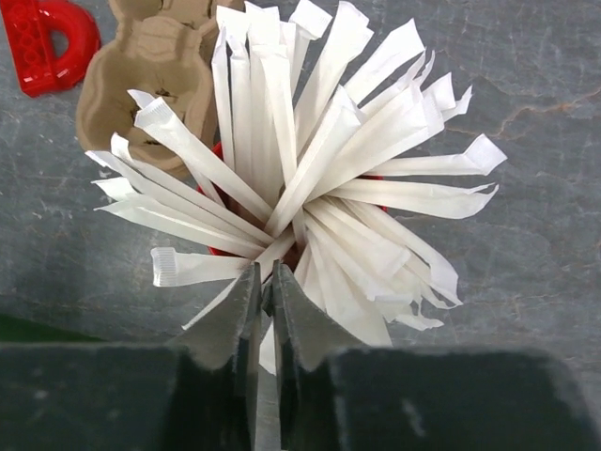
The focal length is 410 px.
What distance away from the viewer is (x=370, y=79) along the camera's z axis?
17.8 cm

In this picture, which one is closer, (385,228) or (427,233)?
(385,228)

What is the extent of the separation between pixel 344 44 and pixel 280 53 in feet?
0.089

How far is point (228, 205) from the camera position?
201mm

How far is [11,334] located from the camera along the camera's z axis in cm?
33.8

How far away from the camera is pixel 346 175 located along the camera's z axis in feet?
0.619

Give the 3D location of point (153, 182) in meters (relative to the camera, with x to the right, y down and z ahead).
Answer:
(-0.061, -0.018, 0.165)

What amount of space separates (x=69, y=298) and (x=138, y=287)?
6.9 centimetres

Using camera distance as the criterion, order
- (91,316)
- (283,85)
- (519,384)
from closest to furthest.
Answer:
(519,384) < (283,85) < (91,316)

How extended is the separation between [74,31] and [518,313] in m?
0.491

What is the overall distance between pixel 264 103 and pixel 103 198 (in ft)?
0.866

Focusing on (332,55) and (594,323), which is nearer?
(332,55)

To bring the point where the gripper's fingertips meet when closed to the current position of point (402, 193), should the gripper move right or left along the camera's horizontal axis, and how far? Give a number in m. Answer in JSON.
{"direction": "right", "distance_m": 0.057}

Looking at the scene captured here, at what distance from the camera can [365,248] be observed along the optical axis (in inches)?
6.90

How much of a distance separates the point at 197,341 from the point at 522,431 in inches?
2.38

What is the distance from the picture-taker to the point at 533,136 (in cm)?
38.6

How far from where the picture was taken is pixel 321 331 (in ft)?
0.281

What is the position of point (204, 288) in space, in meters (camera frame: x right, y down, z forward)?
(-0.090, 0.059, 0.373)

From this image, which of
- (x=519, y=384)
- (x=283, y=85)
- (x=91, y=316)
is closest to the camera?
(x=519, y=384)

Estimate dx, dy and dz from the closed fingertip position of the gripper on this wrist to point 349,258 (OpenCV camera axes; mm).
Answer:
(33, -3, 28)

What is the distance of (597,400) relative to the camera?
372 mm

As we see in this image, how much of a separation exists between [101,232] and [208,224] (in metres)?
0.245

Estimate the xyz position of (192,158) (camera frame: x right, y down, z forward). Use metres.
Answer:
(-0.046, -0.029, 0.171)

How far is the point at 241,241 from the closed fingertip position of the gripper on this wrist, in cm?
4.3

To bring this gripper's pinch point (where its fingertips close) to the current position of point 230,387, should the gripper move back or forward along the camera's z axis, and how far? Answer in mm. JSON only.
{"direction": "back", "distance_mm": 105}

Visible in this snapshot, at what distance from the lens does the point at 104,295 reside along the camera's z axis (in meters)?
0.372

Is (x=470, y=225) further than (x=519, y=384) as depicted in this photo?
Yes
